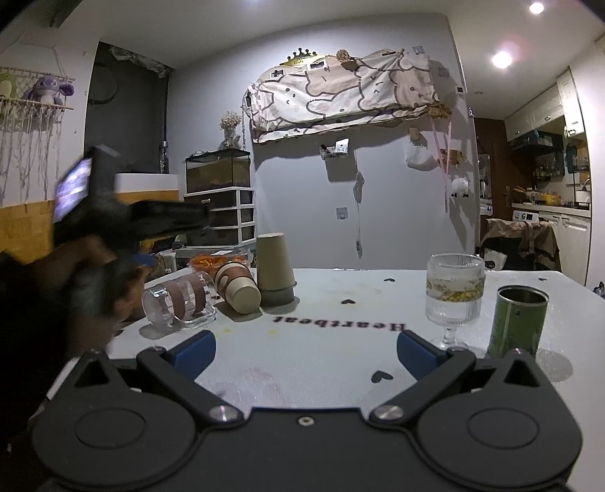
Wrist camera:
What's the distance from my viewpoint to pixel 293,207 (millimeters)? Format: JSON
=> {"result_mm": 1402}
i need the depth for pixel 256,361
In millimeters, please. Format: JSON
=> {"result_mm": 336}
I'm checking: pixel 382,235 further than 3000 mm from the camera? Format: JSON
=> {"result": false}
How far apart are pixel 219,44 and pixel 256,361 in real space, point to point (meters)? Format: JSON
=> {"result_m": 1.774}
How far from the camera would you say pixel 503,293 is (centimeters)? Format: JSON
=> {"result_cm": 29.4}
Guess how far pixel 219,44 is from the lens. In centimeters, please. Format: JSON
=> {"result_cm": 125.4}
